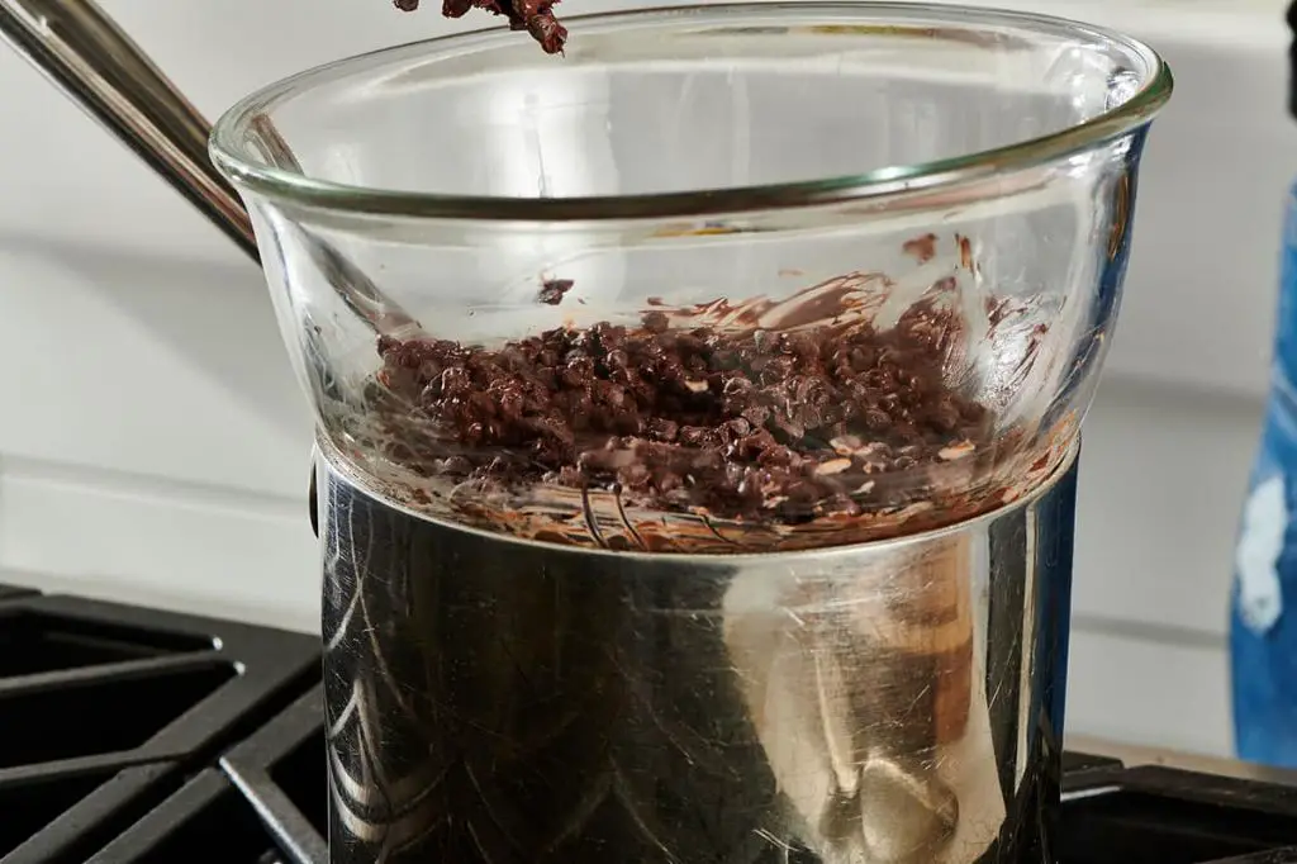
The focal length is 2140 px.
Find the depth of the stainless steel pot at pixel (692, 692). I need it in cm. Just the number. 48.7
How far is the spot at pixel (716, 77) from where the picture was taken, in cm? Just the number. 65.1
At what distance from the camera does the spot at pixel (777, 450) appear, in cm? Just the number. 49.3
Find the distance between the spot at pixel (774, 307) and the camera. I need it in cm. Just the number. 53.2
